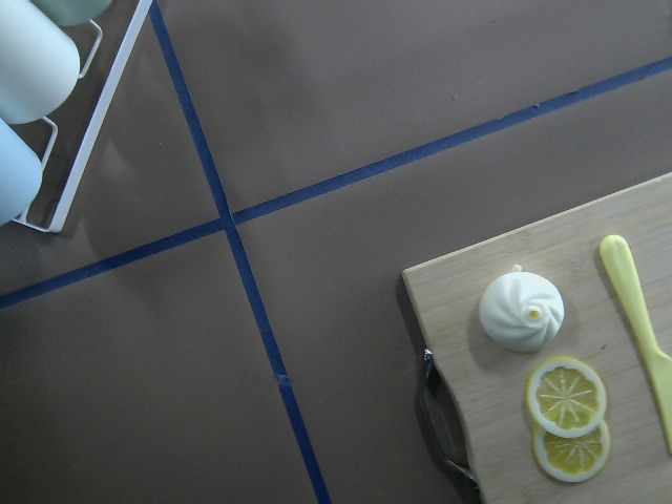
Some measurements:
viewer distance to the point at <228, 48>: 40.0 centimeters
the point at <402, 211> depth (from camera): 39.2 centimeters
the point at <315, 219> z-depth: 39.3 centimeters
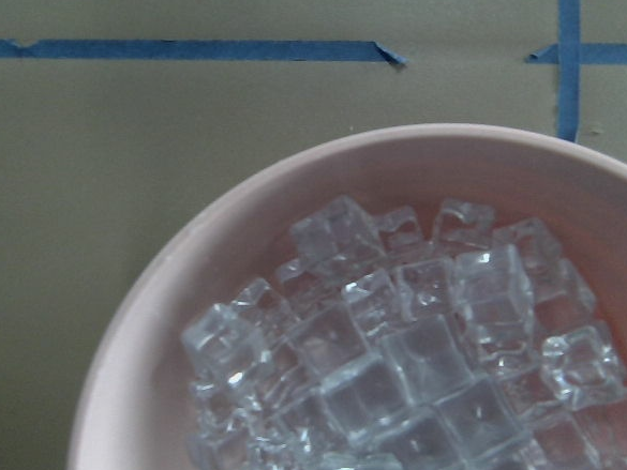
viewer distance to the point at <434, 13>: 24.0 centimeters
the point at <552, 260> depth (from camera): 16.9 centimeters
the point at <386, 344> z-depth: 16.7 centimeters
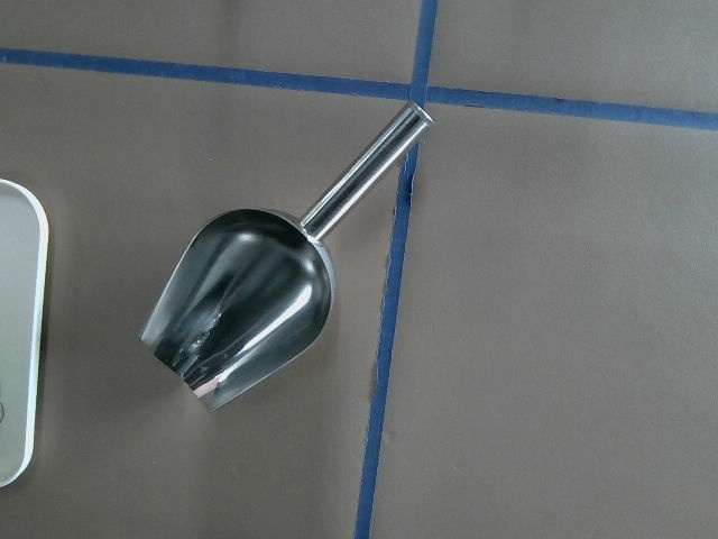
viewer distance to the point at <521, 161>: 33.1 centimeters
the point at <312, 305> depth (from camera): 32.5 centimeters
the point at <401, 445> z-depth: 35.3 centimeters
